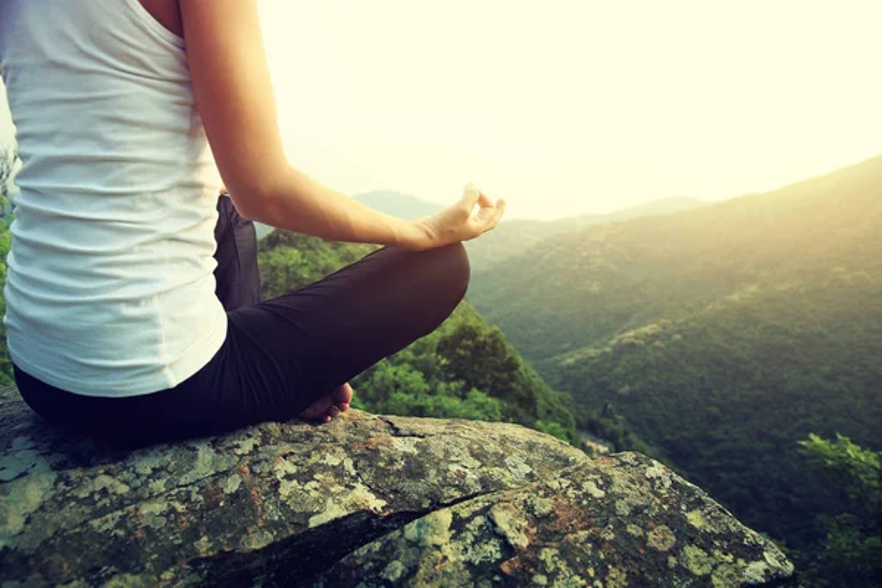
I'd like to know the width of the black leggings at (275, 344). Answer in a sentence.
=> The width across the black leggings at (275, 344) works out to 29.6 cm.
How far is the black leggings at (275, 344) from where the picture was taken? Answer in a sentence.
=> In this image, the depth of the black leggings at (275, 344) is roughly 76.0 cm.
